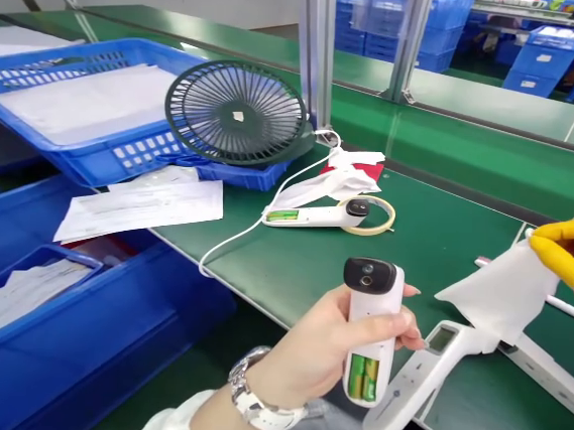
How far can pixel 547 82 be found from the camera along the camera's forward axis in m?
2.110

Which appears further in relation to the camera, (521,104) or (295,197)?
(521,104)

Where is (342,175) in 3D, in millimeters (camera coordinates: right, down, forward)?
(89, -83, 488)

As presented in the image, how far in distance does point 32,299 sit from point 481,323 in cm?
96.4

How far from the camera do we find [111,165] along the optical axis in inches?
21.43

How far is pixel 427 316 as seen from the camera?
346 mm

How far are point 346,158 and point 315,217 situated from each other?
0.626 ft

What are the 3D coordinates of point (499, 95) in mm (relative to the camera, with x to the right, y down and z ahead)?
(666, -498, 830)

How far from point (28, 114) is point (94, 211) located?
39.8 cm

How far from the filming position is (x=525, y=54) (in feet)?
6.704

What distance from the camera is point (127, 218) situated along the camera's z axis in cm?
51.4

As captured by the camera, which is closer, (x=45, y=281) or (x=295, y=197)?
(x=295, y=197)

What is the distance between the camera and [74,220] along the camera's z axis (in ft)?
1.765

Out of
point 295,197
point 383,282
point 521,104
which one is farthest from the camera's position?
point 521,104

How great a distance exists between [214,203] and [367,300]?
1.115 feet

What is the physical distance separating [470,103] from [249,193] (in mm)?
744

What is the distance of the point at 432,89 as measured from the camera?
854 mm

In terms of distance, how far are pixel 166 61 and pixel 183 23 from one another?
346.1 centimetres

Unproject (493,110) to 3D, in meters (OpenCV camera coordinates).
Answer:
(0.571, -0.381, 0.743)

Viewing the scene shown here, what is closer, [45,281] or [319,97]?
[319,97]

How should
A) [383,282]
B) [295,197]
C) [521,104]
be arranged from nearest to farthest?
[383,282], [295,197], [521,104]

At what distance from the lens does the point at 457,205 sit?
45.9 cm

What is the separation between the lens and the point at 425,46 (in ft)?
7.059
